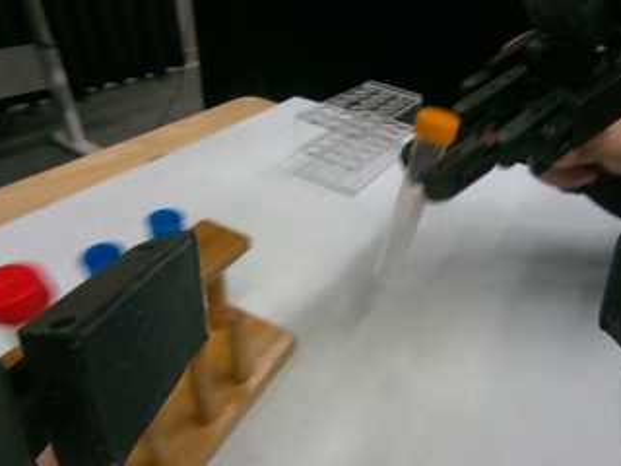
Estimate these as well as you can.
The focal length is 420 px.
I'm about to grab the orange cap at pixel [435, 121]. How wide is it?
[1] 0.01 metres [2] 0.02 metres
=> 2
